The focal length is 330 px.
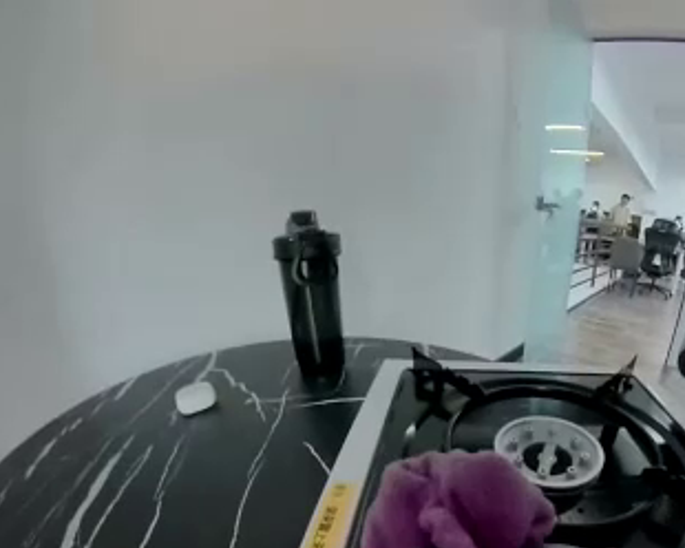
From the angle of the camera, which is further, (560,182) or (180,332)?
(560,182)

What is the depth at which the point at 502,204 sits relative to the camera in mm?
1625

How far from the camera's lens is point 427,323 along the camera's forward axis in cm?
143.0

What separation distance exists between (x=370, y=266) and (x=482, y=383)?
987 millimetres

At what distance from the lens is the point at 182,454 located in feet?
1.119

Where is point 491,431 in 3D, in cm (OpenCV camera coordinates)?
(8.8, 9.6, 17.5)

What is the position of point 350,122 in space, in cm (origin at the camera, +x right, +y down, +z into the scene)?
(0.4, -46.4, 108.1)

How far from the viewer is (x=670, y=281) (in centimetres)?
283.1

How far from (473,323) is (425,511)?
168.0 cm

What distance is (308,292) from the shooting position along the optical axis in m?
0.470

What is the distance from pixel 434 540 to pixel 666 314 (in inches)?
167.61

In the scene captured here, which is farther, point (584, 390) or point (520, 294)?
point (520, 294)

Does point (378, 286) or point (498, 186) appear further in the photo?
point (498, 186)

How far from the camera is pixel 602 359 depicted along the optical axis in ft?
6.223

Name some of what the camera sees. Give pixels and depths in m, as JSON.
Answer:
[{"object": "dark bottle", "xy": [306, 294], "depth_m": 0.469}]

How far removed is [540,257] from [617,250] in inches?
85.56

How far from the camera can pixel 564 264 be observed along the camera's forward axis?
216.4 cm

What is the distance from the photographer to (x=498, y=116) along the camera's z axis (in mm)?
1487
